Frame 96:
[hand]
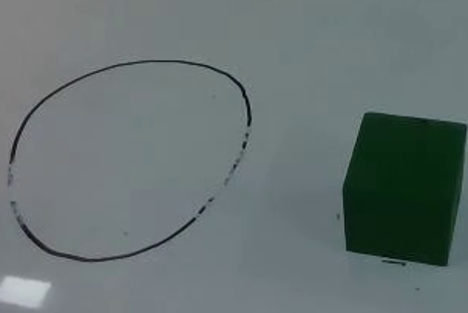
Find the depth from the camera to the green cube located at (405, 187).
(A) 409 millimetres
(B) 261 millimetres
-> (A) 409 millimetres
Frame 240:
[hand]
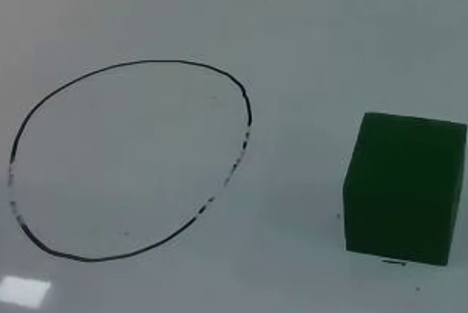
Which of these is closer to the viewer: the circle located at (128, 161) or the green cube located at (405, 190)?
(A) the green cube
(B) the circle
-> (A) the green cube
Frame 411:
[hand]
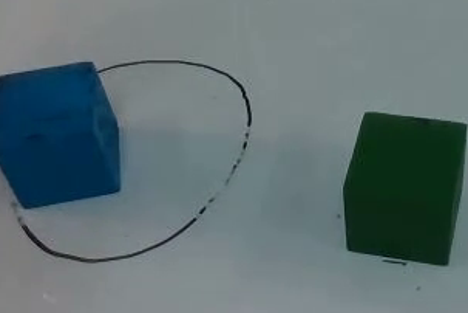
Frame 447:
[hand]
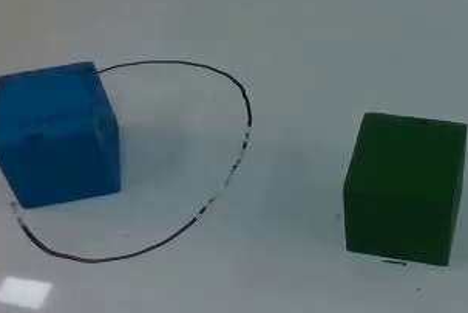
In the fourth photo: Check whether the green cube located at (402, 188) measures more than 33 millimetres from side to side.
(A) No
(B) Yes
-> (B) Yes
